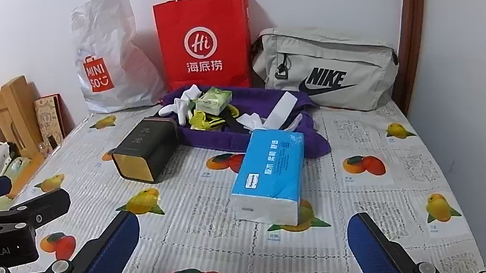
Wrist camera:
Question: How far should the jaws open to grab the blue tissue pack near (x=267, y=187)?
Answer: 86 mm

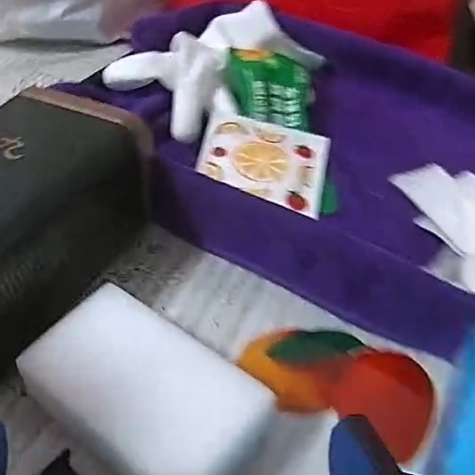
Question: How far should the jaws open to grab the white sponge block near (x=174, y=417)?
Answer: 51 mm

